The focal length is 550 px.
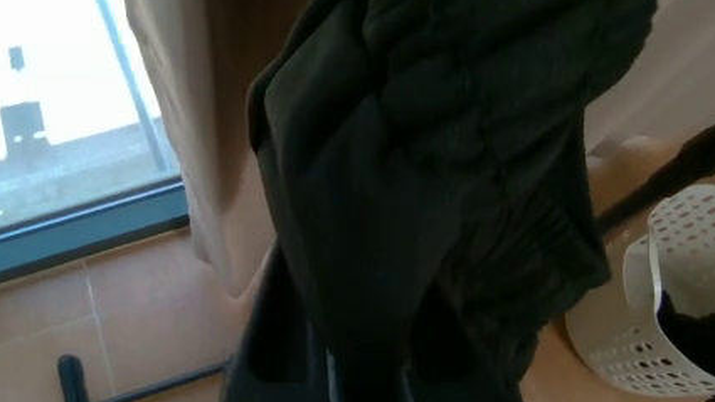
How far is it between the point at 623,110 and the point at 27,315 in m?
1.257

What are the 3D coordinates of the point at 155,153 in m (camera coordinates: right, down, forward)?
(-0.418, -0.098, 1.114)

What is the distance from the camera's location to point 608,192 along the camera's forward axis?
143.8 cm

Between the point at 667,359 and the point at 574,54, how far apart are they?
1009mm

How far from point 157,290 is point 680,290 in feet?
3.883

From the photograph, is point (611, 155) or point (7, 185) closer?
point (7, 185)

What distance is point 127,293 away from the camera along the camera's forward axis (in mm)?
1151

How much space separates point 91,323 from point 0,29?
63.9 centimetres

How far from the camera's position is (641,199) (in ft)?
1.832

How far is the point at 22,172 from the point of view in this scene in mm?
981

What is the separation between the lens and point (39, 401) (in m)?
1.024

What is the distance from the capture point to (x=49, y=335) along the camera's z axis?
1084mm

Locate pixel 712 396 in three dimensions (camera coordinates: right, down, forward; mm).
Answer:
(670, 373, 1087)

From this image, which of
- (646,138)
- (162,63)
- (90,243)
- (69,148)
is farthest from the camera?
(646,138)

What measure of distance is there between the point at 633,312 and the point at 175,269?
901 mm

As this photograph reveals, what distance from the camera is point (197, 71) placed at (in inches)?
16.54

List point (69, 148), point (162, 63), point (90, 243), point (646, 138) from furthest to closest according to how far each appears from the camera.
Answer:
point (646, 138) > point (90, 243) > point (69, 148) > point (162, 63)

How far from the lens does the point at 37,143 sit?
938mm

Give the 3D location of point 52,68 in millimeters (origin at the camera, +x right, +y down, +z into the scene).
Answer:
(-460, -202, 804)

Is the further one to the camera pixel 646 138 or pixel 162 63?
pixel 646 138

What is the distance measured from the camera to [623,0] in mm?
109

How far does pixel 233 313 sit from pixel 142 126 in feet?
1.427
